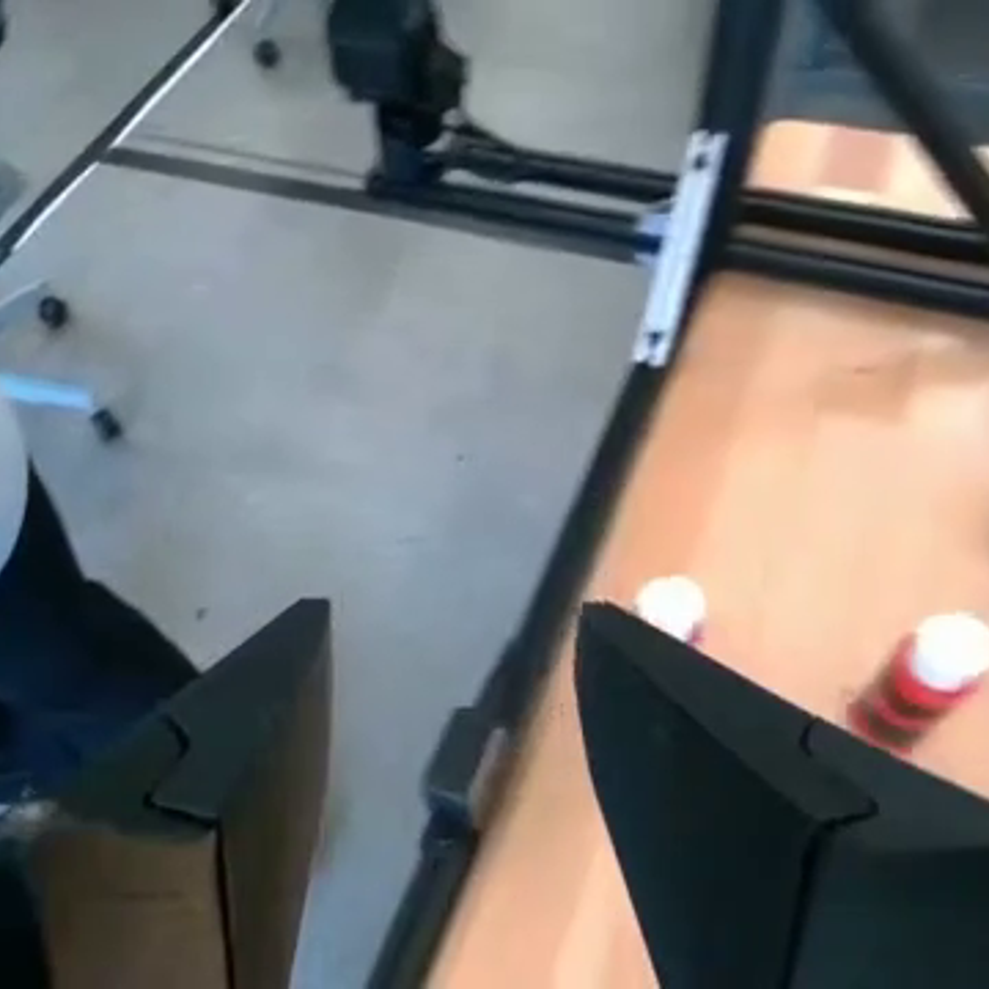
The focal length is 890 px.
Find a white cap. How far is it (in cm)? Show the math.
Position in the image: (954, 641)
Opposite edges: (953, 614), (953, 690)
Apparent size = 690 - 614 = 76 px
Actual size ≈ 3.3 cm
Distance = focal length * actual size / apparent size = 890 * 3.3 / 76 = 38.6 cm
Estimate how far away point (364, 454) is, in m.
1.665
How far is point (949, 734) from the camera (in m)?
0.451
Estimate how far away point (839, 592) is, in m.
0.503
